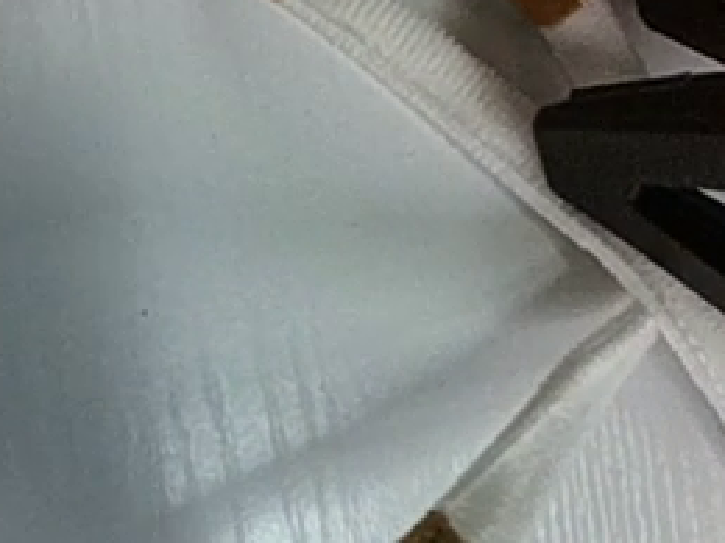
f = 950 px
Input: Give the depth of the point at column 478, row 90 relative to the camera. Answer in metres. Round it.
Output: about 0.13 m
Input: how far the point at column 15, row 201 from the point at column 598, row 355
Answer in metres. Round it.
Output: about 0.09 m
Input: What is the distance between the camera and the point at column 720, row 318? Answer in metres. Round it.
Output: about 0.14 m
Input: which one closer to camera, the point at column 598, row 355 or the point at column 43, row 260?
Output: the point at column 43, row 260
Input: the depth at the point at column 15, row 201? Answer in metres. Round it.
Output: about 0.12 m
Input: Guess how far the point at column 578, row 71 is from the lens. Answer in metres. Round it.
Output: about 0.14 m
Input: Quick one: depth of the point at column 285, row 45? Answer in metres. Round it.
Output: about 0.13 m
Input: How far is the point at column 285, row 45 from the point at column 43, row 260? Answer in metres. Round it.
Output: about 0.05 m
